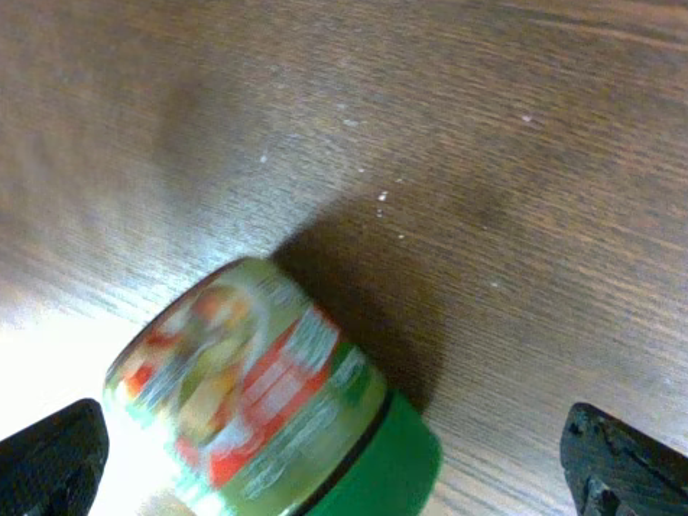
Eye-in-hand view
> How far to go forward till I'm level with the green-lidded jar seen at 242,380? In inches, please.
1.0 inches.
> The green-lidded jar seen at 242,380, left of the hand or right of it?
Left.
